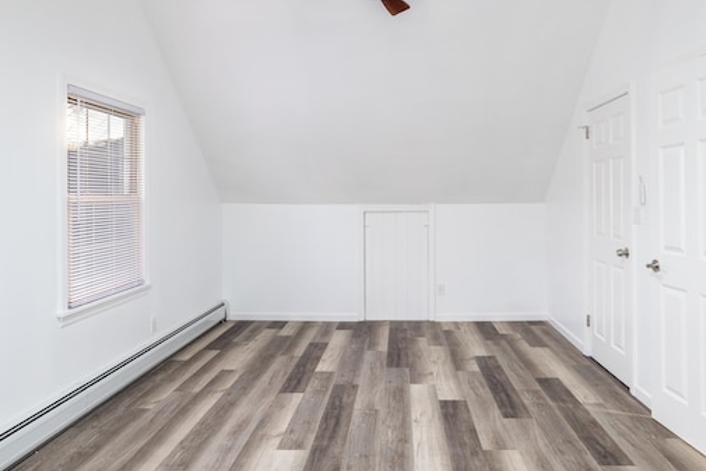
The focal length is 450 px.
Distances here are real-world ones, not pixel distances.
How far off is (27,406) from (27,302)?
21.4 inches

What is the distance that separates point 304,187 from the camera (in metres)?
4.93

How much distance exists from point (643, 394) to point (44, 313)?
12.0 feet

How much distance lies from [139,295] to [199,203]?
131cm

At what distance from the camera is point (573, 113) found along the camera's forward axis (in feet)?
12.9

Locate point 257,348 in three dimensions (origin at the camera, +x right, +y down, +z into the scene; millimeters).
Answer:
(-856, 1026, 4244)

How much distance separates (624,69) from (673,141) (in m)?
0.84

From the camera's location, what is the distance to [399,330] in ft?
15.5

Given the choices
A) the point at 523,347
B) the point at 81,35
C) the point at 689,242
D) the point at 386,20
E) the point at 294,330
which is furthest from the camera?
the point at 294,330

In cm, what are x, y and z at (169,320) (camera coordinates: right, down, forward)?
(-157, 73, 406)

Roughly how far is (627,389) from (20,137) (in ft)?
13.2

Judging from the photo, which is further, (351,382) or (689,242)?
(351,382)

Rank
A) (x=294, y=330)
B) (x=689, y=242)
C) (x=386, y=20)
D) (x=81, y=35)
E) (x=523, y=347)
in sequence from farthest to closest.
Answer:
1. (x=294, y=330)
2. (x=523, y=347)
3. (x=386, y=20)
4. (x=81, y=35)
5. (x=689, y=242)

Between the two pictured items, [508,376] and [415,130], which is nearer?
[508,376]

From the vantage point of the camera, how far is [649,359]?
2.81m

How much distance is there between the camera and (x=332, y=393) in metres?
3.24

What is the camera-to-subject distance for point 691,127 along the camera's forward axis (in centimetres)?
231

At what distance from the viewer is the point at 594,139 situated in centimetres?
354

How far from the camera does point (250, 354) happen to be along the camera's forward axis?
13.4 ft

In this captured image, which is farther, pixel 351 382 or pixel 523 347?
pixel 523 347

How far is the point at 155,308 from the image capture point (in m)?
3.81

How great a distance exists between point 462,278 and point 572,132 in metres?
1.92

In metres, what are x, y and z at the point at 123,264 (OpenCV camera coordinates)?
(-1.66, 0.21, 3.41)
